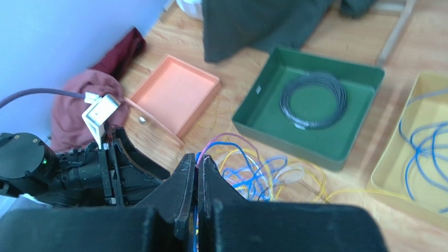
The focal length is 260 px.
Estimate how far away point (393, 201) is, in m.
0.36
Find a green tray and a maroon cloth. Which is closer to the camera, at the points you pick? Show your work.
Green tray: pixel (321, 146), depth: about 46.1 cm
Maroon cloth: pixel (72, 136), depth: about 67.9 cm
Comparison: 46.1 < 67.9
Answer: green tray
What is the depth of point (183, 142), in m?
0.58
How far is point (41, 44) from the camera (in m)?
0.66
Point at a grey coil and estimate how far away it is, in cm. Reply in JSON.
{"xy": [323, 80], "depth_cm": 50.6}
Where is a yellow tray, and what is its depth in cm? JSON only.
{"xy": [434, 109], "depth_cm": 41.9}
